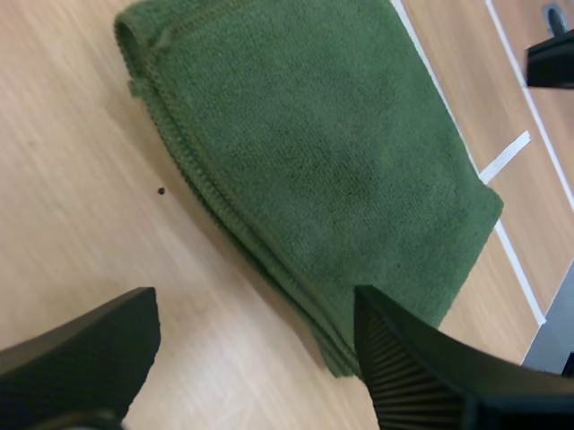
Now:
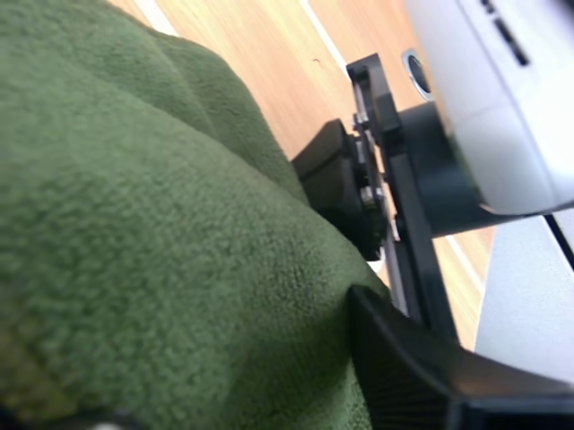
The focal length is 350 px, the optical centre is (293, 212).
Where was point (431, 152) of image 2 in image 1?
out of view
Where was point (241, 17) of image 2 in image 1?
out of view
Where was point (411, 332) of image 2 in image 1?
on the gripper
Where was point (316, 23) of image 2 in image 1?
out of view
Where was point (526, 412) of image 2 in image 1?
on the gripper
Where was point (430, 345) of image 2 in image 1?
on the gripper
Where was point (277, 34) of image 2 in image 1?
out of view
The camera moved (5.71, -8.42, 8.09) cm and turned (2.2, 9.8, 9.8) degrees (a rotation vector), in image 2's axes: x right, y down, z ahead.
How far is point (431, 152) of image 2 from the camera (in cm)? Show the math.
Match in image 1: out of view, so can't triangulate
Depth by eye: about 12.2 cm
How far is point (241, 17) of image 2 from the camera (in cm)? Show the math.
Match in image 1: out of view, so can't triangulate
Depth by eye: about 24.4 cm
